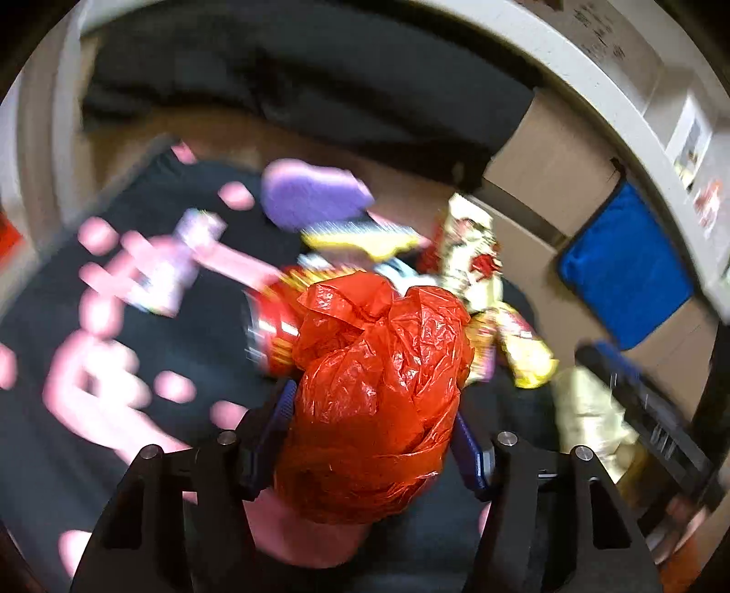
Prompt: Taking depth into account, what's the distance between the surface at column 307, row 387 and the surface at column 261, row 390? Report lengths in inches.
Response: 3.8 in

Prompt: Taking depth into account, what's the distance between the surface at column 207, row 435 and the surface at column 273, row 288? Report lengths in inches.
Response: 4.0 in

Prompt: Taking depth into account, what's the distance between the surface at column 142, row 280 and the surface at column 383, row 142? Report lengths in inches.
Response: 10.1 in

Prompt: What depth does the camera see the surface at column 142, row 280 at? Report lengths in inches.
Response: 6.9 in

Prompt: 3 in — is the surface at column 287, row 304 closer than that to the camera? (Y/N)
Response: N

